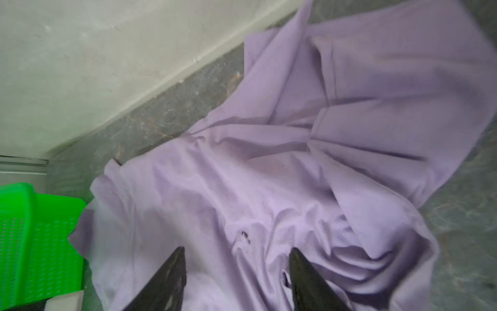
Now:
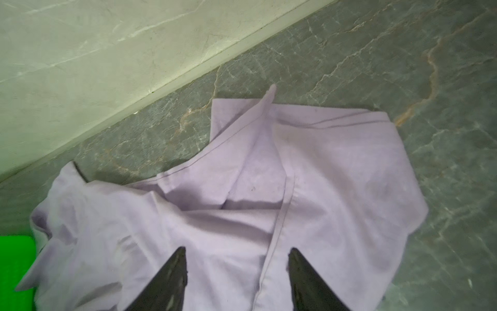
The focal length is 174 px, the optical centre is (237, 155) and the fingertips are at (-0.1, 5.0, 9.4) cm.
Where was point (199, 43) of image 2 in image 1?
[251, 1]
